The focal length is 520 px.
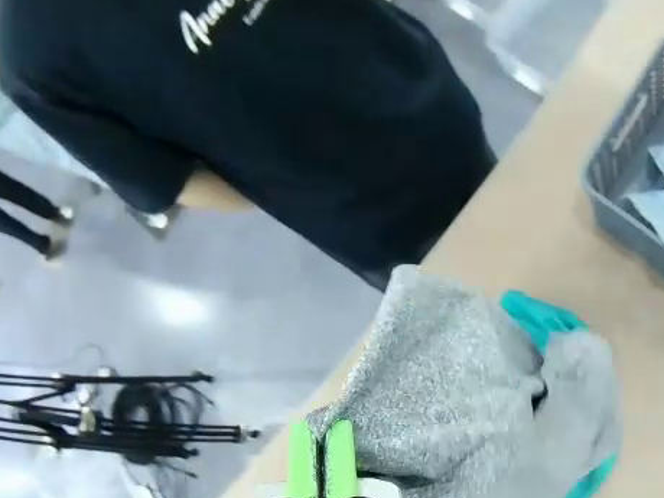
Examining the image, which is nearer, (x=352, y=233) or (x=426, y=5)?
(x=352, y=233)

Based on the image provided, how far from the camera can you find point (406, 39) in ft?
1.834

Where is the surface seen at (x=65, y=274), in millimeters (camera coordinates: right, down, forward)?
(-1419, 139, 2555)

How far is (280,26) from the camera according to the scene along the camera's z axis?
1.480 feet

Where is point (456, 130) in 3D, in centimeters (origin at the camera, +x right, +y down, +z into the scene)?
(17.0, -15.9, 68.4)

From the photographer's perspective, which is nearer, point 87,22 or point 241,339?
point 87,22

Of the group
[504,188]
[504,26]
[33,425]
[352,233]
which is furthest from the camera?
[504,26]

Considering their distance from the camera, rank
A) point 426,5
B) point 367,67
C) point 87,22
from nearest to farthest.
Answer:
1. point 87,22
2. point 367,67
3. point 426,5

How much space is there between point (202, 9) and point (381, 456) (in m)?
0.389

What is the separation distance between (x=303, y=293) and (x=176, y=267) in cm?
65.3

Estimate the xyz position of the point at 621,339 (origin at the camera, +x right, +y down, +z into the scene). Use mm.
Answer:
(330, 102, 529)

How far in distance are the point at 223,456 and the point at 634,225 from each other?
5.537 feet

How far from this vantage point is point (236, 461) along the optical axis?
175.1cm

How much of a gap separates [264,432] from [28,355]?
170.8 centimetres

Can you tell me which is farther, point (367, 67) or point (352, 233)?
point (352, 233)

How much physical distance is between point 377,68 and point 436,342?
0.443 m

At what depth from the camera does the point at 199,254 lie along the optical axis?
82.35 inches

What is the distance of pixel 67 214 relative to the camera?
2.641 metres

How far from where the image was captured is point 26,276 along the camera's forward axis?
109.02 inches

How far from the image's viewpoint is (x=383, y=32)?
1.725ft

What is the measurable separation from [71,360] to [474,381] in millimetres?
2638

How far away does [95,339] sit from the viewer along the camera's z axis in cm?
230.1

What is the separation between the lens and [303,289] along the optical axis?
5.941 feet
